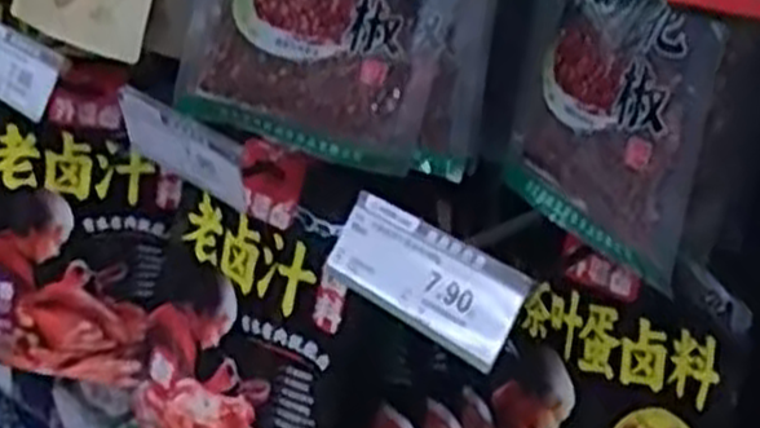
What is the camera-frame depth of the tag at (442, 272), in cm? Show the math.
Edge pixels: (338, 234), (512, 328)
True size across the line of sight ≈ 8.8 cm
Size in the image = √((512 - 338)² + (328 - 234)²) = 198 px
Focal length ≈ 1000 px
Depth = focal length · true size / size in the image = 1000 · 8.8 / 198 = 44.4 cm
